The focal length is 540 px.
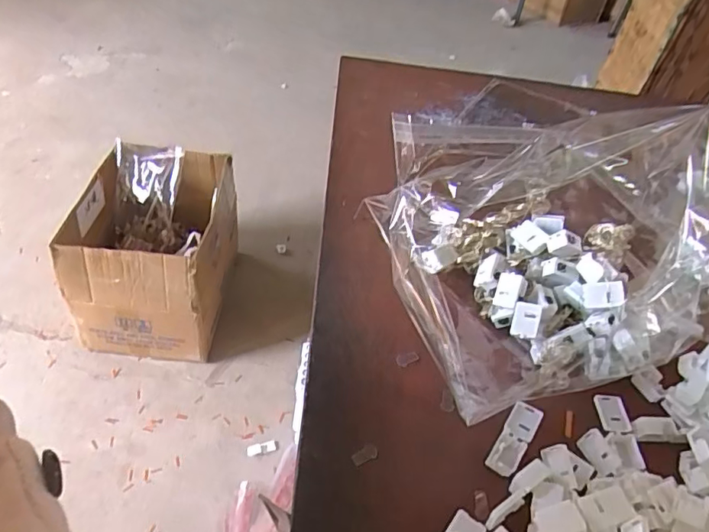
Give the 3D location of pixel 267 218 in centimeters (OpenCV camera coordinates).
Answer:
(-26.2, -14.1, 161.4)

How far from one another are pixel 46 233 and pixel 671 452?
4.827 ft

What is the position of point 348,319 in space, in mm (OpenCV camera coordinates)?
(-5, 42, 432)

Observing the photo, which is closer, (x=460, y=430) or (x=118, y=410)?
(x=460, y=430)

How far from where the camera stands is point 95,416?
110.1 cm

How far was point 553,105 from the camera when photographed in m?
0.75

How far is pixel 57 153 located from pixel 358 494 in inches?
66.70

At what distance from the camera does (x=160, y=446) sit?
1081 mm

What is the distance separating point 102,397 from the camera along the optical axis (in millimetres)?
1132

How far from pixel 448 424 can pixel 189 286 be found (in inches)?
30.35

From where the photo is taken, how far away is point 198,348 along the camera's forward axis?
1.16 metres

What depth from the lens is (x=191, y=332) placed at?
44.22 inches

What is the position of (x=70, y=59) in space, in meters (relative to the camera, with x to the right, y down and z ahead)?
(-1.083, -0.788, 2.049)

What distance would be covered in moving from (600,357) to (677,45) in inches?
44.87

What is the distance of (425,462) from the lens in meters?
0.36

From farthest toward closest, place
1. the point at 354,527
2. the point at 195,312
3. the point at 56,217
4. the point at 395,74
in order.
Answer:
the point at 56,217 > the point at 195,312 > the point at 395,74 > the point at 354,527

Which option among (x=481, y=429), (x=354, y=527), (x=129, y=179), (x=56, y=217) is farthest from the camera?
(x=56, y=217)

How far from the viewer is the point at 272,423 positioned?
1.13 m

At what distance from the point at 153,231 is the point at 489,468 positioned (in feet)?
3.53

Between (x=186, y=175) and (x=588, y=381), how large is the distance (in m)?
1.11

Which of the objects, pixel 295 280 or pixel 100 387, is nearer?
pixel 100 387

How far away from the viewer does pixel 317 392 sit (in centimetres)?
38.6

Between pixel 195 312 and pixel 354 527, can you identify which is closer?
pixel 354 527
